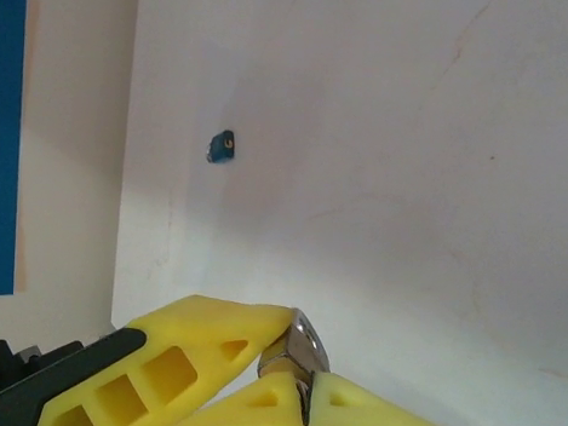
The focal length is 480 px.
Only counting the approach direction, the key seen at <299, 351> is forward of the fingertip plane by 1.7cm.
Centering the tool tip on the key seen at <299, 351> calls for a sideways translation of 0.2cm to the left.
